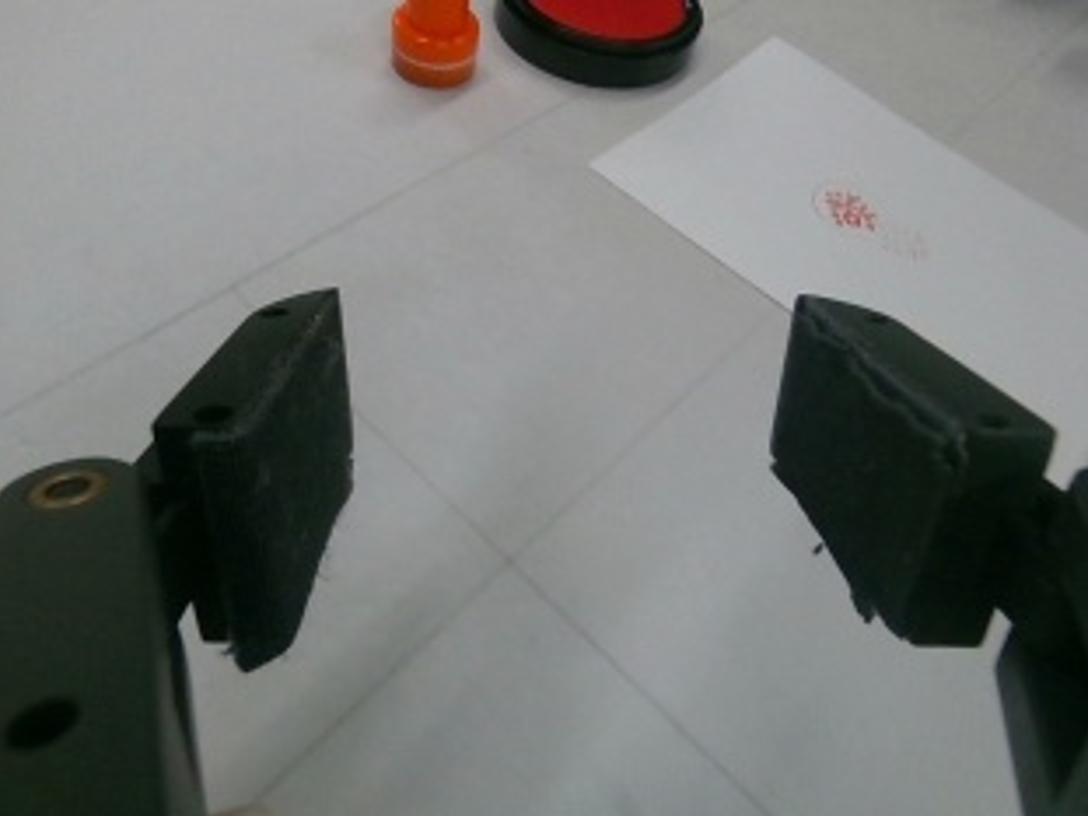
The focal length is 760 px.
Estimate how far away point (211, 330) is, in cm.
16.9
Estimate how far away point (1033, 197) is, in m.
0.243
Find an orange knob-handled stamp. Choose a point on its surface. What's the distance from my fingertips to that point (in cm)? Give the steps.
Where the fingertips would meet: pixel (547, 387), depth ≈ 10.8 cm
Orange knob-handled stamp: pixel (425, 54), depth ≈ 22.0 cm
Forward = object depth - fingertip depth = 22.0 - 10.8 = 11.2 cm
Right of the fingertips ≈ -3.1 cm
Down from the fingertips ≈ -10.2 cm
Distance = sqrt(forward^2 + right^2 + down^2) = sqrt(11.2^2 + (-3.1)^2 + (-10.2)^2) = 15.5 cm
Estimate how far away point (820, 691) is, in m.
0.147
